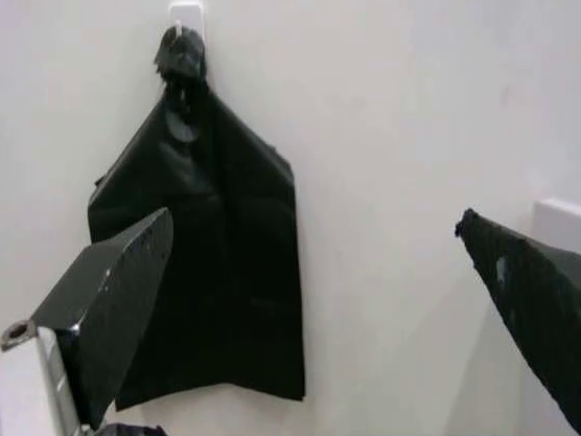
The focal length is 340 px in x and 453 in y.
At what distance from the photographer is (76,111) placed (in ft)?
1.617

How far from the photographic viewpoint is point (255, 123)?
492 mm

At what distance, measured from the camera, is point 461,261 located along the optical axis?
51.8cm

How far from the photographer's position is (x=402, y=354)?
21.41 inches

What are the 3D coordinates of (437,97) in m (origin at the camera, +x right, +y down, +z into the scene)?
(0.207, -0.127, 0.482)

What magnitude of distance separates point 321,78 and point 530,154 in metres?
0.309

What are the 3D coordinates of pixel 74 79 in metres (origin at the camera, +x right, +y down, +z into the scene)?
(-0.319, -0.153, 0.486)

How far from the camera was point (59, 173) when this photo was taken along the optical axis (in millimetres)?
508

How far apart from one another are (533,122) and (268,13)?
0.391 m

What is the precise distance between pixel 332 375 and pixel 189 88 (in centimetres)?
39.6

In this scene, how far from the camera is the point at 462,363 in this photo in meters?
0.544

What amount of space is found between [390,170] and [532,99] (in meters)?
0.207

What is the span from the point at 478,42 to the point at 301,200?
0.293 metres

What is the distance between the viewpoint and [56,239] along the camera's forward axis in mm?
524

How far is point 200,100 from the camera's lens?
1.509ft

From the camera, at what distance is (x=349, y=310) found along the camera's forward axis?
0.534 m

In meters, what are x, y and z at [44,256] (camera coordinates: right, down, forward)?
(-0.397, 0.047, 0.529)

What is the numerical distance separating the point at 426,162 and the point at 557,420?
1.029 feet
